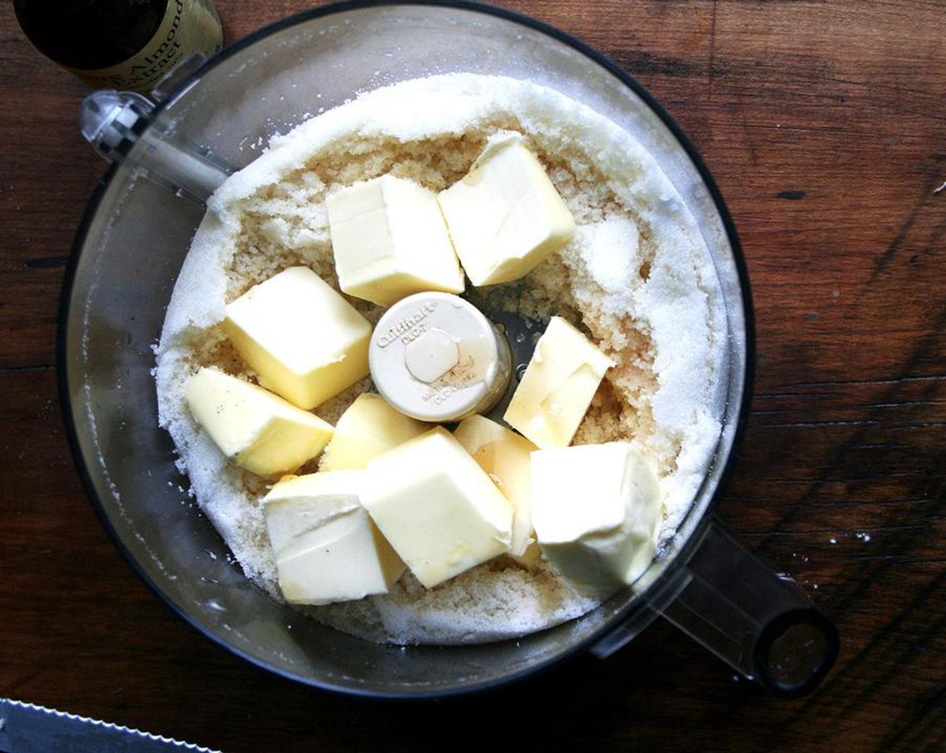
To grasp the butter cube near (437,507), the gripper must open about 3 centimetres.
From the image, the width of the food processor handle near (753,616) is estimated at 3 centimetres.
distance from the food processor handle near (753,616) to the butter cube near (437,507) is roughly 10 centimetres
